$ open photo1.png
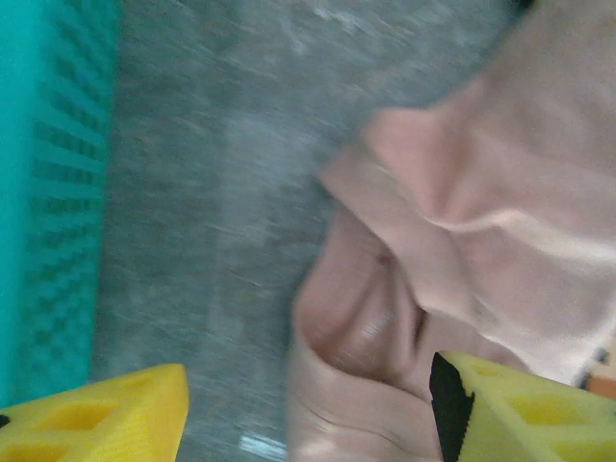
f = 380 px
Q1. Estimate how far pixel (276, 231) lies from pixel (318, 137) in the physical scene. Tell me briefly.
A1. Around 4.9 centimetres.

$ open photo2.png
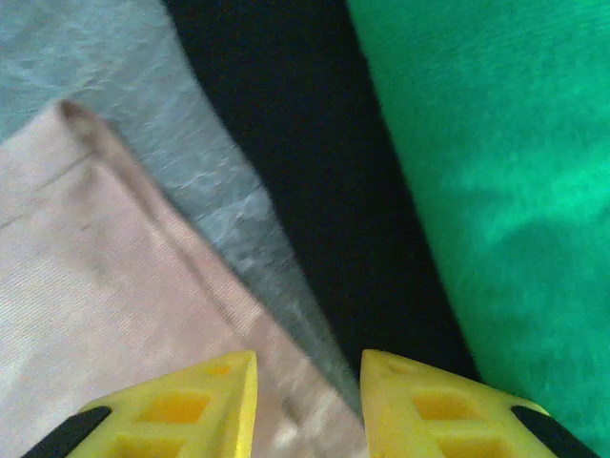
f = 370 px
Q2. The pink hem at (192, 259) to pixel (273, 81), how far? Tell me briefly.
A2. Around 5.4 centimetres.

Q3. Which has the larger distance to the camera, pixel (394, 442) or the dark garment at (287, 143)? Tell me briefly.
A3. The dark garment at (287, 143) sits farther back.

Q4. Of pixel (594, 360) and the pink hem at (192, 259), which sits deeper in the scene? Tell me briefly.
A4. It's the pink hem at (192, 259).

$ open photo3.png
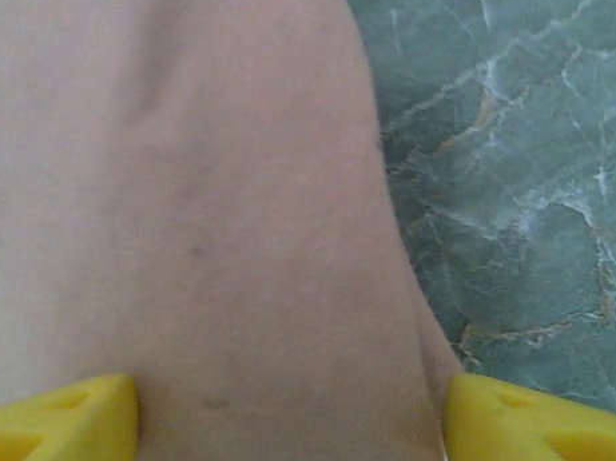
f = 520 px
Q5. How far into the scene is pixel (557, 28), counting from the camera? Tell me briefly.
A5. Maybe 10.6 centimetres.

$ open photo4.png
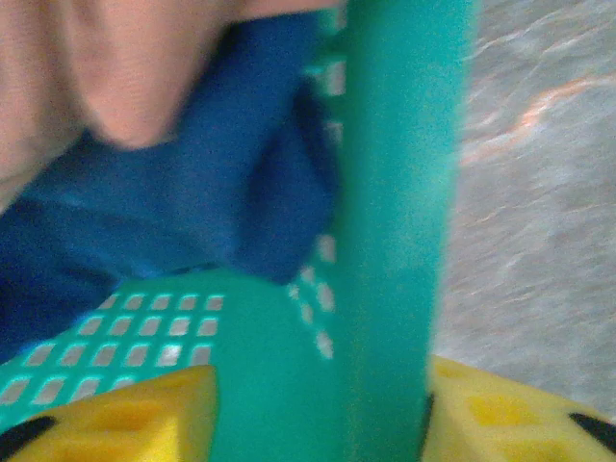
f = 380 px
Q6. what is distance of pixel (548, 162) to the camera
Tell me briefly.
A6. About 16.0 centimetres.

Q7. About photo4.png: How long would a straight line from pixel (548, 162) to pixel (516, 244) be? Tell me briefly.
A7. Best guess: 3.8 centimetres.

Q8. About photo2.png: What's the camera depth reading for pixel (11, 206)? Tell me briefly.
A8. The depth is 10.2 centimetres.

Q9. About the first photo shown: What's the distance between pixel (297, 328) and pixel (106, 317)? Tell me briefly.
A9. Looks like 9.1 centimetres.

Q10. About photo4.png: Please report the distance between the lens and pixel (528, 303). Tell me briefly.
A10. I'd estimate 17.7 centimetres.

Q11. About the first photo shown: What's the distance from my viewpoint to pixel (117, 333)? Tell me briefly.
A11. It's 18.1 centimetres away.

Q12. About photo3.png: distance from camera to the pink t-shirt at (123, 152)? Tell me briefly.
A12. I'd estimate 10.1 centimetres.

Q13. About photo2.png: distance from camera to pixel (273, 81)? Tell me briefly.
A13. Depth: 10.3 centimetres.

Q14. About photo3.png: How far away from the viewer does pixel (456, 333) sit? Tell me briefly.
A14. It's about 12.1 centimetres away.

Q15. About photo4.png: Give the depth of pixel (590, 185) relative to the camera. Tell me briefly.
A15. It's 16.3 centimetres away.

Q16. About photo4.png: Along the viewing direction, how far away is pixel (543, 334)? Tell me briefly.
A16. Around 18.2 centimetres.

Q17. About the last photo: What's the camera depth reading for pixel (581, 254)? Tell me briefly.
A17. About 17.2 centimetres.

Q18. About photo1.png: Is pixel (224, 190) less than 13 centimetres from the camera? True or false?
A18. False.

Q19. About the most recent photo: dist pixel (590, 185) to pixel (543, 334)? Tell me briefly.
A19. 7.3 centimetres

